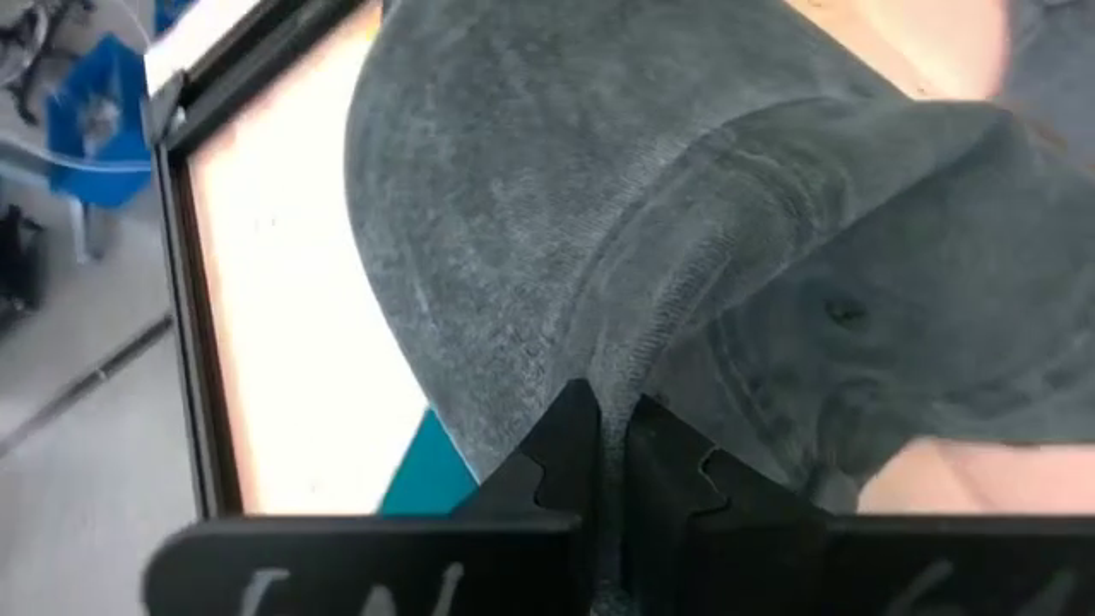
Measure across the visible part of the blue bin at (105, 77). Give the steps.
Actual size ≈ 73.8 cm
Edge pixels: (93, 49), (101, 206)
Size in pixels = √((101 − 93)² + (206 − 49)²) = 157 px
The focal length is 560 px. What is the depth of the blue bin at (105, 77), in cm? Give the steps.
Depth = focal length × actual size ÷ size in pixels = 560 × 73.8 ÷ 157 = 263.2 cm
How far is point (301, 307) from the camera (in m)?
0.404
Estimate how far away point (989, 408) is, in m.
0.217
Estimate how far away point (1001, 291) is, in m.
0.213
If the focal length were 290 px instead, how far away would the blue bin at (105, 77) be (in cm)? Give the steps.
Depth = focal length × actual size ÷ size in pixels = 290 × 73.8 ÷ 157 = 136.3 cm
